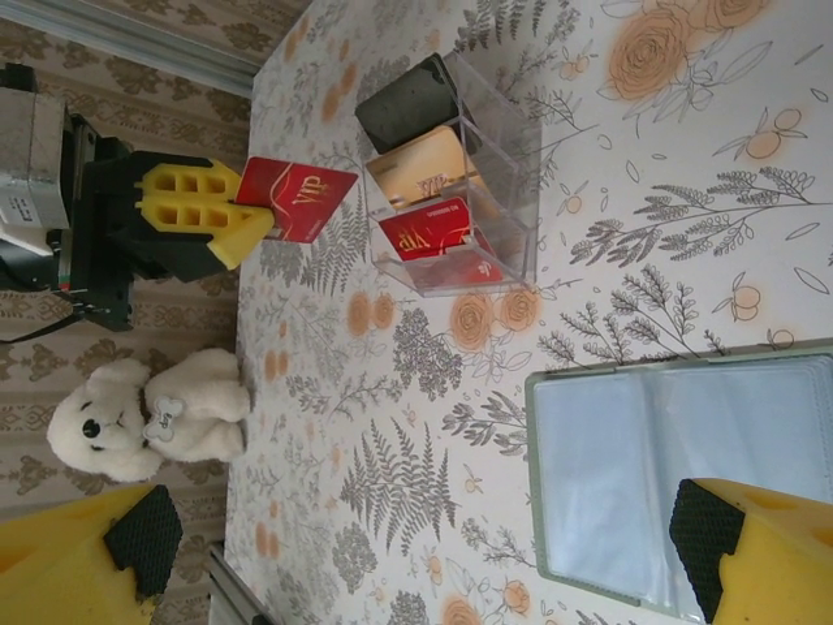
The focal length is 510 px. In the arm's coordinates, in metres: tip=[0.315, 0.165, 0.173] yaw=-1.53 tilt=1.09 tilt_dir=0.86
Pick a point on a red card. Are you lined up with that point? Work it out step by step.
Red card: pixel (297, 198)
Spot straight below the gripper: (767, 459)
Gap right in the picture ≈ -0.162 m
Gap up in the picture ≈ 0.132 m
Picture right, in the arm's axes = (cos(yaw), sin(yaw)) = (cos(-1.53), sin(-1.53)) = (0.041, -0.999)
Picture up, in the arm's axes = (-sin(yaw), cos(yaw)) = (0.999, 0.041)
Move = gap right · picture right + gap up · picture up = -0.162 · (0.041, -0.999) + 0.132 · (0.999, 0.041) = (0.125, 0.167) m
New position = tip + move = (0.315, 0.165) + (0.125, 0.167) = (0.440, 0.332) m
Length of the move = √(0.125² + 0.167²) = 0.209 m
Lined up (within 0.02 m)? 0.209 ≥ 0.02, so no
